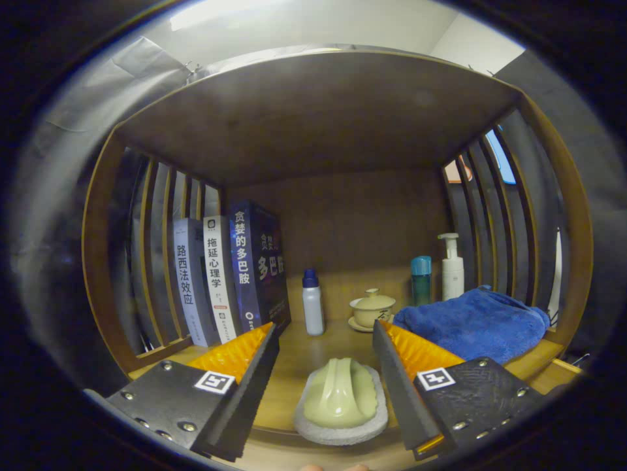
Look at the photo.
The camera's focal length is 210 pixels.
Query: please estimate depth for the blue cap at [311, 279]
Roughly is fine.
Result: 14 inches
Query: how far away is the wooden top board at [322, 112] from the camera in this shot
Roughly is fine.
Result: 9 inches
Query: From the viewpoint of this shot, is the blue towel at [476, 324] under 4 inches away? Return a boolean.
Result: false
